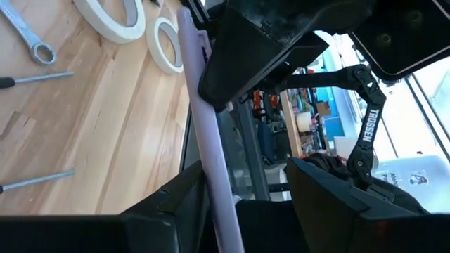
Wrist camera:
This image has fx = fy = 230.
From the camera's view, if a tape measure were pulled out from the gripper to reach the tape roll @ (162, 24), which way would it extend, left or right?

left

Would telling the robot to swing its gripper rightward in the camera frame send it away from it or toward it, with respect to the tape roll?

away from it

